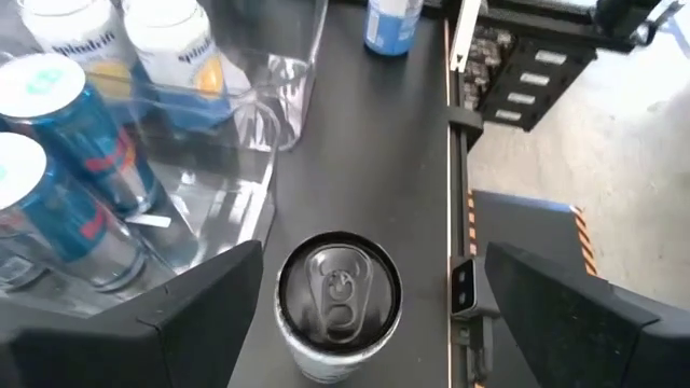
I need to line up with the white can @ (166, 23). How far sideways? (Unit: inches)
left: 6.0 in

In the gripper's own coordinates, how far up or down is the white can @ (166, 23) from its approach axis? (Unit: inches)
up: 3.6 in

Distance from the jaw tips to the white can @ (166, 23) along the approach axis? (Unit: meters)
approximately 0.204 m

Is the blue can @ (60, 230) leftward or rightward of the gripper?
left

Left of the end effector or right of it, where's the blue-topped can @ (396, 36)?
right

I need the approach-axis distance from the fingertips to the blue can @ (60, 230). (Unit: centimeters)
approximately 9.0 cm

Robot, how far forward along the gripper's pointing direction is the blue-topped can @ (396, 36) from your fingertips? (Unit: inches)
approximately 15.4 in

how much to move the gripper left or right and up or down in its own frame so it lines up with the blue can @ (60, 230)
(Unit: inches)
left: 7.1 in, down: 1.3 in

